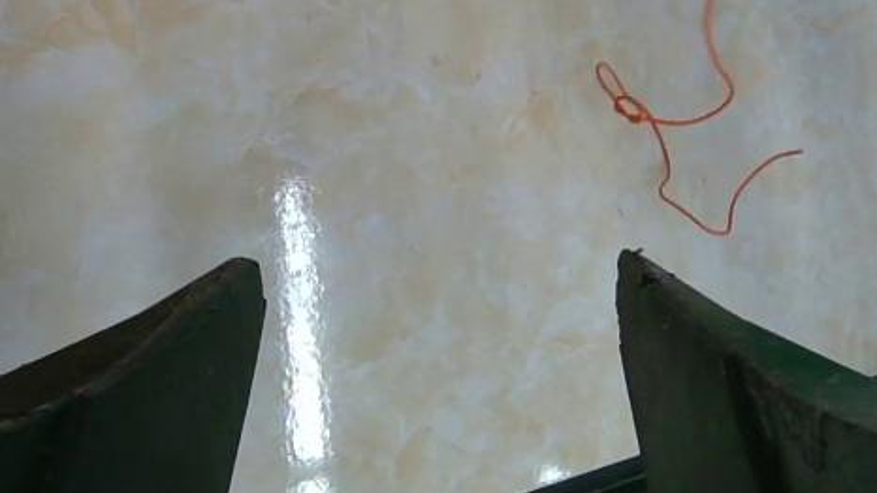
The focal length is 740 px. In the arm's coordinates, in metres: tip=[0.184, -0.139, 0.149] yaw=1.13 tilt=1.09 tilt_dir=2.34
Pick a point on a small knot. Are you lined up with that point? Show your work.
Small knot: pixel (629, 110)
Going straight down, the gripper lands at: (223, 267)
Gap right in the picture ~ 0.212 m
Gap up in the picture ~ 0.080 m
Picture right, in the arm's axes = (cos(yaw), sin(yaw)) = (cos(1.13), sin(1.13)) = (0.427, 0.904)
Picture up, in the arm's axes = (-sin(yaw), cos(yaw)) = (-0.904, 0.427)
Move = gap right * picture right + gap up * picture up = 0.212 * (0.427, 0.904) + 0.080 * (-0.904, 0.427) = (0.018, 0.226) m
Goal = tip + move = (0.184, -0.139) + (0.018, 0.226) = (0.202, 0.087) m
Distance to move = sqrt(0.018**2 + 0.226**2) = 0.227 m
Lined up (within 0.02 m)? 0.227 >= 0.02, so no
